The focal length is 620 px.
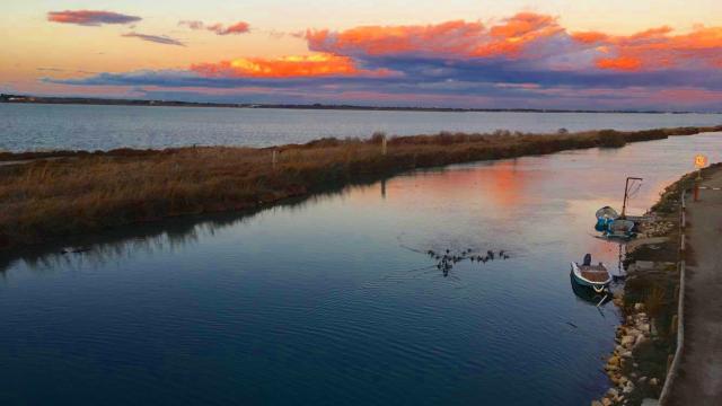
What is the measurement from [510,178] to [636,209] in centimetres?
1377

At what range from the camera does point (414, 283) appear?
19.6 metres

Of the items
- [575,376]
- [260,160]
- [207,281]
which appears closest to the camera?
[575,376]

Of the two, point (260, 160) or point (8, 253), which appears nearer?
point (8, 253)

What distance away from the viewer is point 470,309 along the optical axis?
17406mm

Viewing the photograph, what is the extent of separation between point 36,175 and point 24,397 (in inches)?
870

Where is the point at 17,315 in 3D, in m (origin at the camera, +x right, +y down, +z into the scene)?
(-9.25, 3.02, 16.77)

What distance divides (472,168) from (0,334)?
147 feet

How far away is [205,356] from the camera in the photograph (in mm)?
13984

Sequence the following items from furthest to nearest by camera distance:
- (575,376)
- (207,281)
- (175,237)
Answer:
(175,237), (207,281), (575,376)

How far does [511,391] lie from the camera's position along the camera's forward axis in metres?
12.7

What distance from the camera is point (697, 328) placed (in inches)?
531

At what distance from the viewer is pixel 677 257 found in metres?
20.8

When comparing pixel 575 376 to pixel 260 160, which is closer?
pixel 575 376

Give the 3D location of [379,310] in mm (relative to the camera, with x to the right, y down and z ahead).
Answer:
(510, 2954, 17078)

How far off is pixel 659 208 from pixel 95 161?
3371cm

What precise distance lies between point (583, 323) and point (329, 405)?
317 inches

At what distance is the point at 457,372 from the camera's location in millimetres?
13469

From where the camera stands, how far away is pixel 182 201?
3048 cm

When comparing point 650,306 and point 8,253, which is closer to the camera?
point 650,306

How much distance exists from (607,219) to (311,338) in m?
18.0

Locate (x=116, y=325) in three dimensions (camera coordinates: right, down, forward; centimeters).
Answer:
(-628, 315, 1602)

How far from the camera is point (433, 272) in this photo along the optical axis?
2092cm
